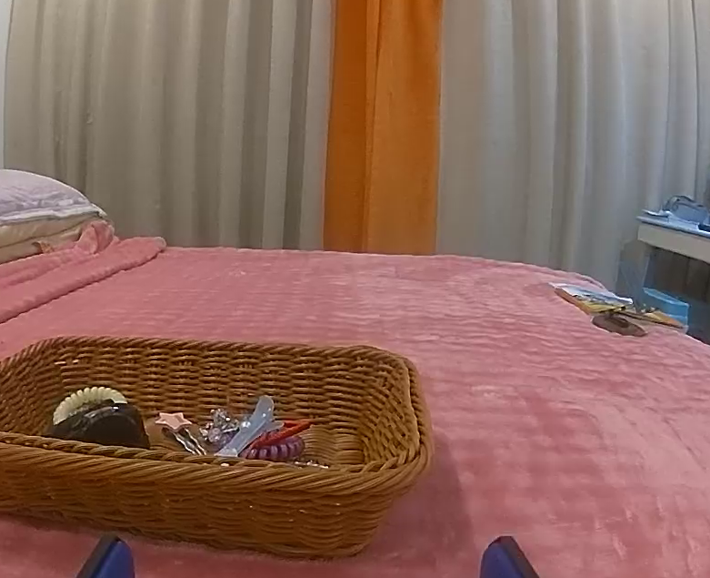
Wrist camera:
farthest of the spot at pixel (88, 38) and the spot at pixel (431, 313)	spot at pixel (88, 38)
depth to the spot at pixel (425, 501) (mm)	308
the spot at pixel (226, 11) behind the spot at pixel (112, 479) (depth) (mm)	1724
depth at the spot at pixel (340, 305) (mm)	816
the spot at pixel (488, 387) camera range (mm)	507
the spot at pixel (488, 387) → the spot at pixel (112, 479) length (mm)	370
